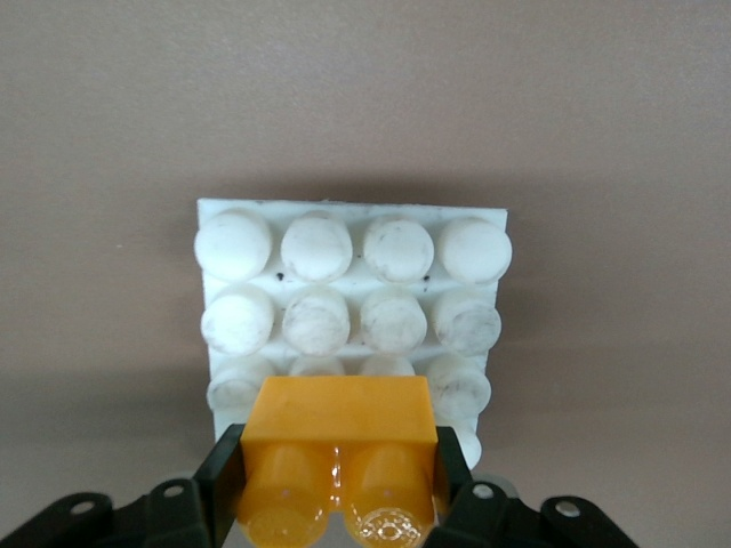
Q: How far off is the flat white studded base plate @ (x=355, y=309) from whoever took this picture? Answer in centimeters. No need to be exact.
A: 20 cm
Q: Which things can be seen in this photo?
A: Yellow-orange brick, white studded block, black gripper jaws, brownish surface
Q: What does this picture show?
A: A black gripper holds a yellow-orange toy brick over a white studded block on a plain brownish surface.
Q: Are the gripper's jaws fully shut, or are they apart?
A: The jaws are apart, with a yellow-orange brick between them.
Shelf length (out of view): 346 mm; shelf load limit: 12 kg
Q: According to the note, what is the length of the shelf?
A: The shelf's length is given as 346 mm.
